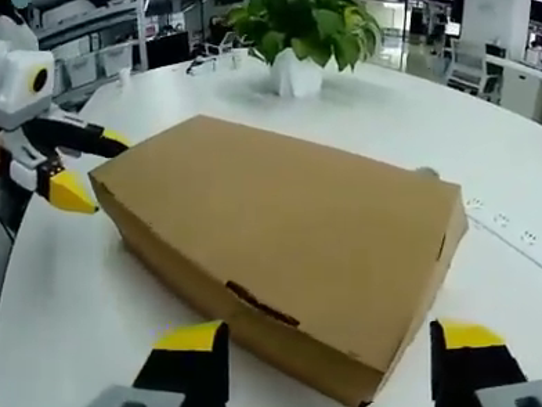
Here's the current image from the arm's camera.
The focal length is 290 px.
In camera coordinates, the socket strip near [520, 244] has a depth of twenty-three centimetres.
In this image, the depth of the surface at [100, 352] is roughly nineteen centimetres.
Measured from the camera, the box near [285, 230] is sixteen centimetres away.
